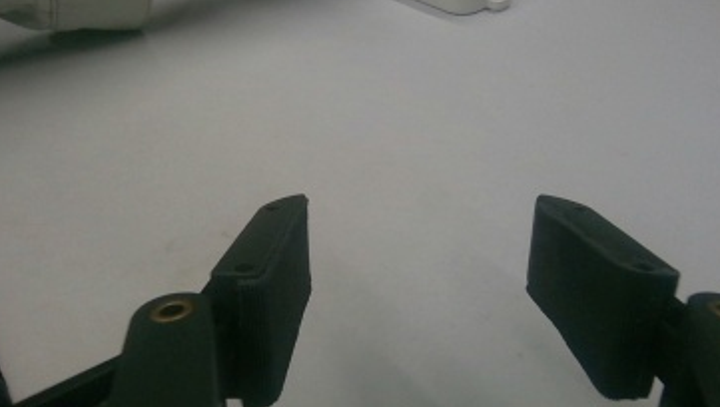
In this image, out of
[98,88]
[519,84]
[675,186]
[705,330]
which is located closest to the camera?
[705,330]

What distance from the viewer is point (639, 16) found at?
30.5 cm

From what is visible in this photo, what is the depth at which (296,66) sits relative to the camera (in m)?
0.283

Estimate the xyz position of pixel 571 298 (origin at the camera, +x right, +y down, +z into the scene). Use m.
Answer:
(0.042, 0.019, 0.084)

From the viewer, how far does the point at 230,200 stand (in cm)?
20.0

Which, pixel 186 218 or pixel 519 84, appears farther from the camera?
pixel 519 84

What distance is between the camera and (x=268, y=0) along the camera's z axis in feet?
1.195

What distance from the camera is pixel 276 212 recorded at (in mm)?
92

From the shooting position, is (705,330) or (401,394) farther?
(401,394)

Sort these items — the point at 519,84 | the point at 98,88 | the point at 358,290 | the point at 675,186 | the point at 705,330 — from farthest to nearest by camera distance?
the point at 98,88 → the point at 519,84 → the point at 675,186 → the point at 358,290 → the point at 705,330

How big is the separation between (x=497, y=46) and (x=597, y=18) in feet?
0.288

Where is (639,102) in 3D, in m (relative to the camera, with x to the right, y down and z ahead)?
(0.155, -0.056, 0.234)

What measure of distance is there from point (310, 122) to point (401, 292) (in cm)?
11.8

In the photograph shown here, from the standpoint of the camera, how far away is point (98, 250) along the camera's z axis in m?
0.182

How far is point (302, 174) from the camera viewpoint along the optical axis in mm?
209

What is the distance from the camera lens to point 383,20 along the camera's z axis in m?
0.324

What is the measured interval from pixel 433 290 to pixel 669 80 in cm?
20.6

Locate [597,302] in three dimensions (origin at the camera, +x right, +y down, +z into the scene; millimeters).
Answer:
(42, 18, 76)

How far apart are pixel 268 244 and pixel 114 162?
18.3 cm

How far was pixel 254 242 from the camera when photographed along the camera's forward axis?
80 mm

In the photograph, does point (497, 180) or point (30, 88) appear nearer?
point (497, 180)

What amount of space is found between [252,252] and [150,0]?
31.4 cm

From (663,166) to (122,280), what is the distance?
241 millimetres
